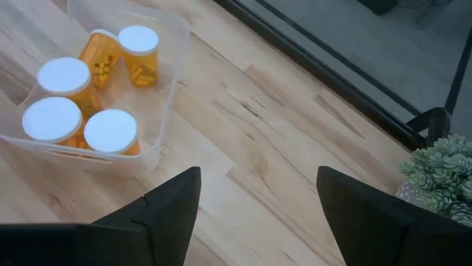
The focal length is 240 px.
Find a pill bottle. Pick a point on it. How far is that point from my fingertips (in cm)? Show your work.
Where the fingertips would meet: at (260, 175), depth ≈ 10.9 cm
Pill bottle: at (138, 38), depth ≈ 28.1 cm
Forward = object depth - fingertip depth = 28.1 - 10.9 = 17.2 cm
Right of the fingertips ≈ -12.7 cm
Down from the fingertips ≈ -13.2 cm
Distance = sqrt(forward^2 + right^2 + down^2) = sqrt(17.2^2 + (-12.7)^2 + (-13.2)^2) = 25.1 cm
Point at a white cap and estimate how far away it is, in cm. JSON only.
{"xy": [51, 121], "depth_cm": 21.2}
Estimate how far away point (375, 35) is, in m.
2.08
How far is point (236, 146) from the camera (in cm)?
32.4
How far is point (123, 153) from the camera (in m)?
0.22
